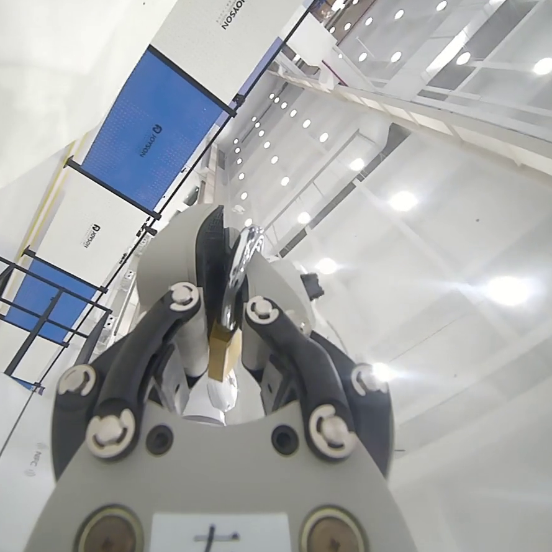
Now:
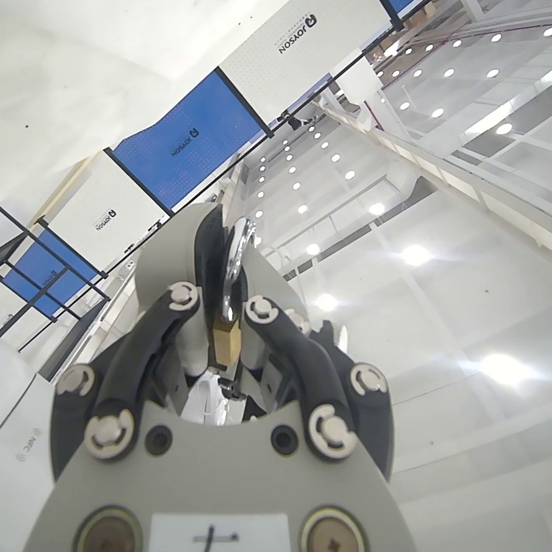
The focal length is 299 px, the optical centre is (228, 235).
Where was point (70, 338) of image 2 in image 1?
[81, 357]
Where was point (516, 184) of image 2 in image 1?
[485, 110]
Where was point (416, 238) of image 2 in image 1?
[401, 184]
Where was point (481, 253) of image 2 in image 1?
[465, 185]
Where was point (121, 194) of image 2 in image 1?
[100, 206]
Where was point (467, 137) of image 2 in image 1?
[429, 74]
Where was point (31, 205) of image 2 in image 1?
[13, 238]
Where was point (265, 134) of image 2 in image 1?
[228, 114]
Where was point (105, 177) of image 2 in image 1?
[81, 194]
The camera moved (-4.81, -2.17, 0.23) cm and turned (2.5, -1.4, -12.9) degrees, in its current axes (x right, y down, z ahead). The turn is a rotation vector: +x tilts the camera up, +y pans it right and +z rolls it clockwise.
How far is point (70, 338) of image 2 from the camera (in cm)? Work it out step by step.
Match in image 1: (81, 357)
Lens distortion: small
Without the rotation = (81, 357) rotated by (-2.5, 1.4, 12.9) degrees = (63, 335)
Parallax in x = 63 − 70 = -7 px, too small to triangulate
Depth ≈ 200.7 cm
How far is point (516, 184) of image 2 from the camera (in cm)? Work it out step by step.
Match in image 1: (485, 110)
Lens distortion: too large to triangulate
Depth ≈ 695.4 cm
